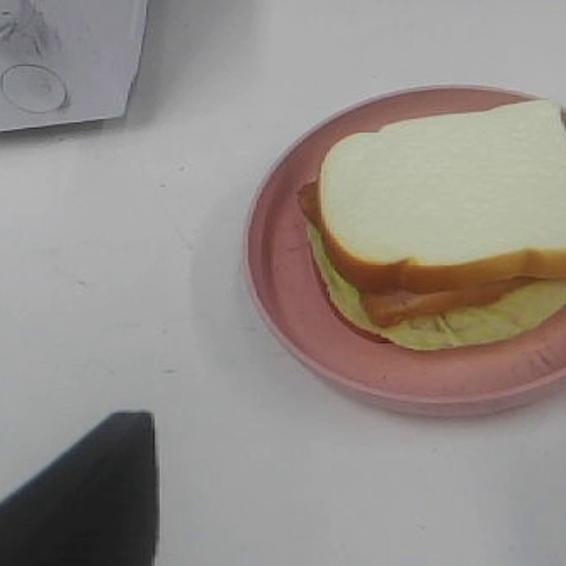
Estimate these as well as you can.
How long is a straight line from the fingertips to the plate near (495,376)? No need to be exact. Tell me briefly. Roughly 0.28m.
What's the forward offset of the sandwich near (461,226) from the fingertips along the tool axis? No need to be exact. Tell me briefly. Still 0.27m.
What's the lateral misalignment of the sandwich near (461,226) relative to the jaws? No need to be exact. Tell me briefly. Around 0.05m to the right.
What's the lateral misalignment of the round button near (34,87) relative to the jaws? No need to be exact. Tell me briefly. That's 0.19m to the left.
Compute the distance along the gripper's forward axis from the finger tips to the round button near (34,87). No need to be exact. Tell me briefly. 0.40m from the fingertips.
